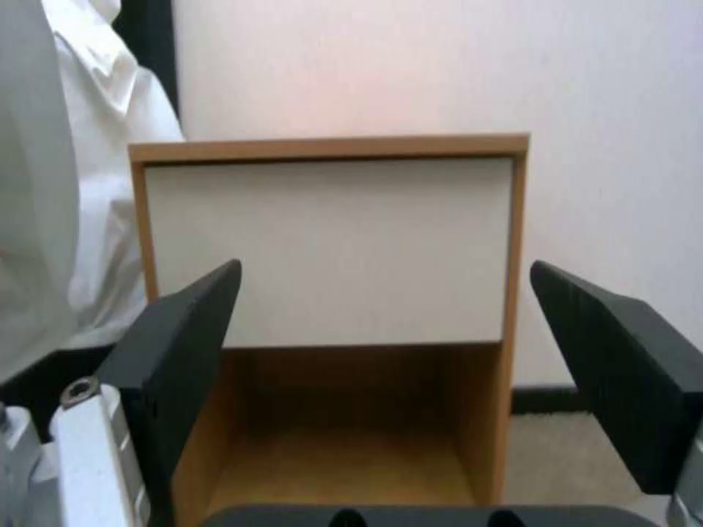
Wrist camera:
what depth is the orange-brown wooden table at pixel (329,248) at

14.3 in

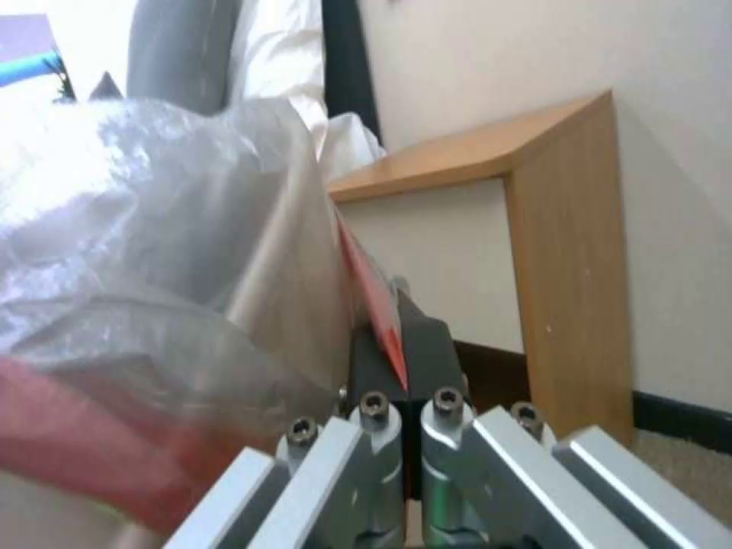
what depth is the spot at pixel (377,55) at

33.9 in

